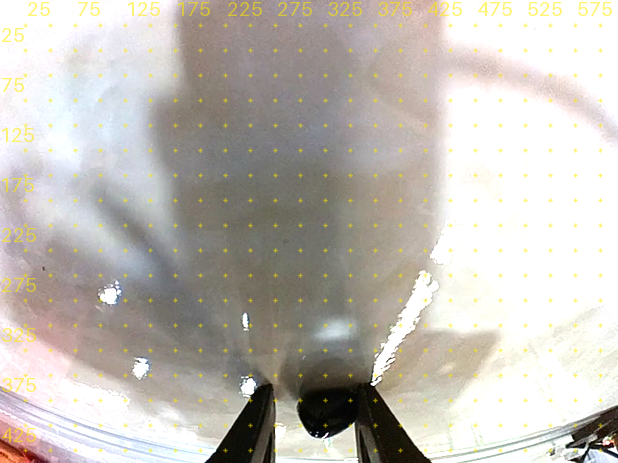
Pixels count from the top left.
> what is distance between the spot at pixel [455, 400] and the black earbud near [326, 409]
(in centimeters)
5.4 cm
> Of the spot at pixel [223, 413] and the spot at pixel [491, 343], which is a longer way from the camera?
the spot at pixel [223, 413]
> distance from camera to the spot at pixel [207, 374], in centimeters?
8.8 cm
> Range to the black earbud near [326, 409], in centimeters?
8.8 cm
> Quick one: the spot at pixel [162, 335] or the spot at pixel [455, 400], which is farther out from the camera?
the spot at pixel [455, 400]
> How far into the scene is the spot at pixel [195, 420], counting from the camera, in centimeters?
11.2 cm
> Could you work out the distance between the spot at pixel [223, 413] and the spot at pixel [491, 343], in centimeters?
9.4 cm
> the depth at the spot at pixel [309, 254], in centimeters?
6.0 cm
